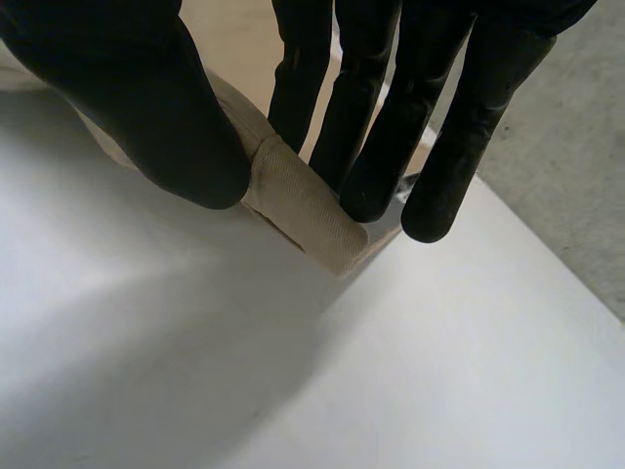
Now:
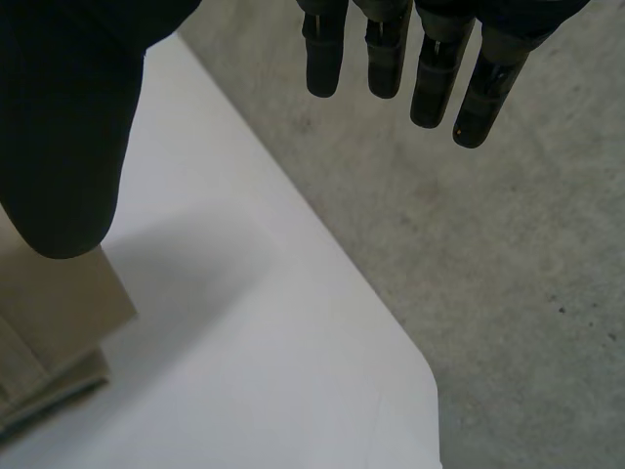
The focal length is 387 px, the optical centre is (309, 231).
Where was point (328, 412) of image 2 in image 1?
[582, 400]
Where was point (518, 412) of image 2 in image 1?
out of view
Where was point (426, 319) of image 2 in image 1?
out of view
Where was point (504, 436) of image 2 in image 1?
out of view
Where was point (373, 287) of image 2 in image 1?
[596, 294]
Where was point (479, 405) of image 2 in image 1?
out of view
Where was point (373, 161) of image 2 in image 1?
[586, 156]
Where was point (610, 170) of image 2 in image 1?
out of view
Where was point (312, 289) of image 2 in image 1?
[535, 284]
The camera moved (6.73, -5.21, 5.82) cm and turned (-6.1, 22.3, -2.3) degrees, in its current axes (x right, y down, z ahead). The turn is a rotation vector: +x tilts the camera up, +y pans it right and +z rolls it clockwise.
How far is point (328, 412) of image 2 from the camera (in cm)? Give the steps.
Match in image 1: (582, 400)
Lens distortion: small
Corrected for the turn = (582, 400) rotated by (6.1, -22.3, 2.3) degrees = (388, 337)
Parallax in y = 337 - 412 = -75 px
Pixels from centre = 337 - 231 = 106 px
Depth = (focal length * move down - pixels from centre * move ahead) / parallax = (387 * (-5.21) - 106 * 5.82) / (-75) = (-2016.27 - 616.92) / (-75) = -2633.19 / (-75) = 35.1 cm
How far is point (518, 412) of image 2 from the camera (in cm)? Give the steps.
Match in image 1: out of view, so can't triangulate
Depth: about 60.6 cm
